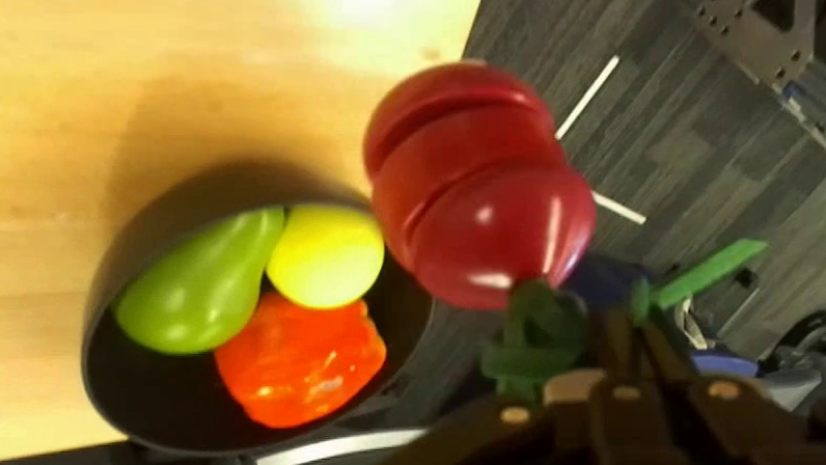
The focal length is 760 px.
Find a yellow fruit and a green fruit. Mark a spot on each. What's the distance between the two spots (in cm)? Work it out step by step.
Yellow fruit: at (326, 257), depth: about 36.0 cm
Green fruit: at (188, 302), depth: about 33.9 cm
Difference across the image: about 6.0 cm
Depth difference = 36.0 - 33.9 = 2.1 cm
Straight-line distance = sqrt(difference across the image^2 + depth difference^2) = sqrt(6.0^2 + 2.1^2) = 6.4 cm
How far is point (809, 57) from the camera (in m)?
1.45
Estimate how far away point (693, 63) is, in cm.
173.7
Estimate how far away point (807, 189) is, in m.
2.34
